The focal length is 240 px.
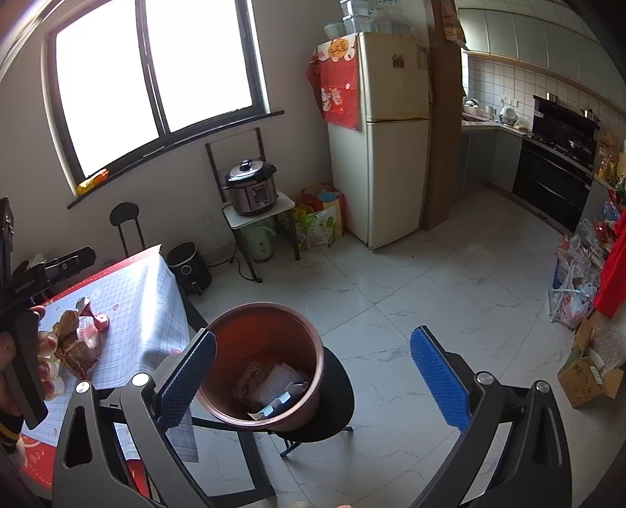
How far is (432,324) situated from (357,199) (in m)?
0.880

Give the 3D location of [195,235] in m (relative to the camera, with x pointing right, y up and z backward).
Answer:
(-0.822, 0.172, -1.571)

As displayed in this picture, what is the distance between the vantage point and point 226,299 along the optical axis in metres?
1.436

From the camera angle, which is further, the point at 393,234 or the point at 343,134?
the point at 393,234

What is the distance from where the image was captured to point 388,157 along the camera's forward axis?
3.938 ft

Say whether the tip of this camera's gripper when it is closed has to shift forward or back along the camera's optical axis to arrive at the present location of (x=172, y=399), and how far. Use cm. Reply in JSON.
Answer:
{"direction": "back", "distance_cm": 6.2}

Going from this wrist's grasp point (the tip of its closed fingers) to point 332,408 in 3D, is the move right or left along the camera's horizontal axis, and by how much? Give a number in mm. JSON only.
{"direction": "right", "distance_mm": 53}

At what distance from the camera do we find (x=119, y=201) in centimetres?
112.9

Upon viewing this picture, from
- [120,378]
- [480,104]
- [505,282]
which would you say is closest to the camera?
[120,378]

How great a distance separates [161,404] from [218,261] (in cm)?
177.3

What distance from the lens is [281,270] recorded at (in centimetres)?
157.4

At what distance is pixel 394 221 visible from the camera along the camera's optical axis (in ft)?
5.006

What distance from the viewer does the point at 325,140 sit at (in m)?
1.604

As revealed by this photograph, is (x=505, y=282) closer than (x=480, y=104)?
Yes

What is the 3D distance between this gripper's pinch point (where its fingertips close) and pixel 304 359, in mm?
421

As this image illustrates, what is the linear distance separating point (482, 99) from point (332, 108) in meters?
2.520

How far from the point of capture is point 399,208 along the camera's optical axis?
1477 millimetres

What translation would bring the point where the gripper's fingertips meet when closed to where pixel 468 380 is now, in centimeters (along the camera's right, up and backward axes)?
(5.6, -0.8, 6.3)

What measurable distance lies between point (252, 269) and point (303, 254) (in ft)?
1.243

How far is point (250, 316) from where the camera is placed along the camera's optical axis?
0.492 m

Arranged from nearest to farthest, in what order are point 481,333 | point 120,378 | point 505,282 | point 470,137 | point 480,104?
point 120,378, point 481,333, point 505,282, point 470,137, point 480,104

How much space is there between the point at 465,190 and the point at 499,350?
5.611ft

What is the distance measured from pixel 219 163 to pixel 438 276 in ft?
5.128

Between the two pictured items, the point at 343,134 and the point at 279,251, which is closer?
the point at 343,134

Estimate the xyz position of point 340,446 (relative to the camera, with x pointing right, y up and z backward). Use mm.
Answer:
(118, -755, -754)

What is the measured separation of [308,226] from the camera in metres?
1.561

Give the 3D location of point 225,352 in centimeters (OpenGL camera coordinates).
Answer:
(-18.9, -20.3, -48.0)
